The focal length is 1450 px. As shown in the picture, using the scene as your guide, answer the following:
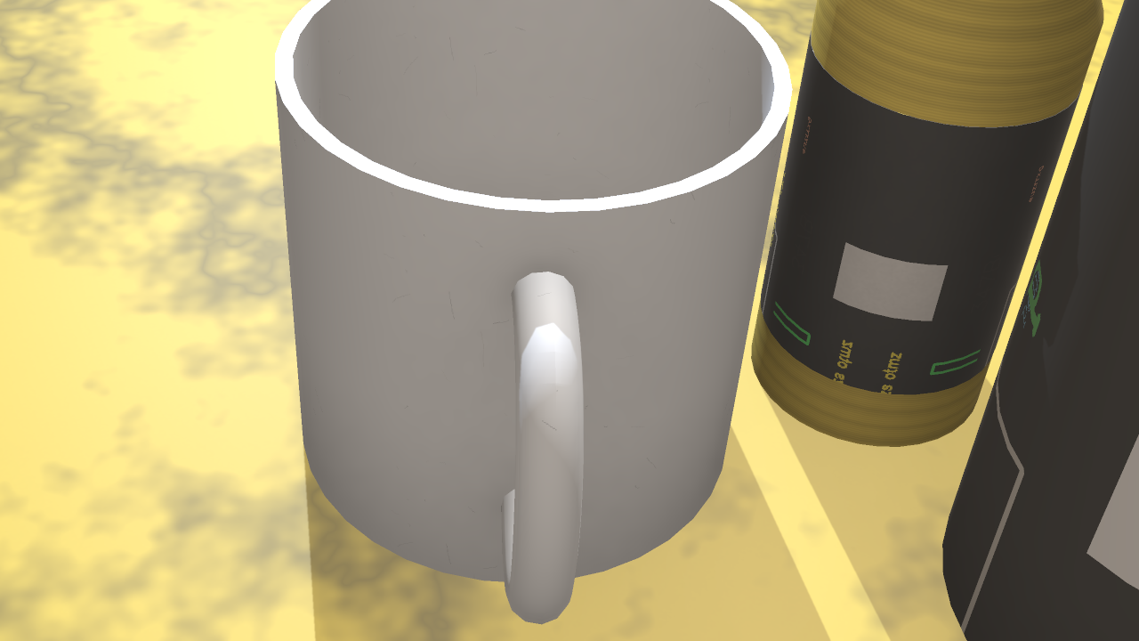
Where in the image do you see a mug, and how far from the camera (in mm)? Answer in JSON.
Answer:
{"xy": [474, 263], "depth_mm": 223}

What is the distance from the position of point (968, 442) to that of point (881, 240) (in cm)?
5.9

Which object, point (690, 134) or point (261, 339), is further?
point (261, 339)

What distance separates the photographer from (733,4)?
0.883ft

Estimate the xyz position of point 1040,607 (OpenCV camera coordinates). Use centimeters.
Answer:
(7.7, 4.7, 23.7)

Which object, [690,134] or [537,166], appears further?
[537,166]

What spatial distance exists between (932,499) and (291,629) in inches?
5.07

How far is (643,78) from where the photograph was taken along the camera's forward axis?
0.291 meters

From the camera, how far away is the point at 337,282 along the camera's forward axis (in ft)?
0.790

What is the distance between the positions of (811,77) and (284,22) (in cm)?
20.4

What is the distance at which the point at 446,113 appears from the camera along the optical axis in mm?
299

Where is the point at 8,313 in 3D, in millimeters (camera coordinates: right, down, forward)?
(-123, -1, 319)

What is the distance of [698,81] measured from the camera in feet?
0.923

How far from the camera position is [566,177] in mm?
313

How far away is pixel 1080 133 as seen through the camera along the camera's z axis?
0.221 m

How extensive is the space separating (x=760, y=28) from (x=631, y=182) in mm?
55

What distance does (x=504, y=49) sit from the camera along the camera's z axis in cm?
29.4

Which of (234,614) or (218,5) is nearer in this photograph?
(234,614)
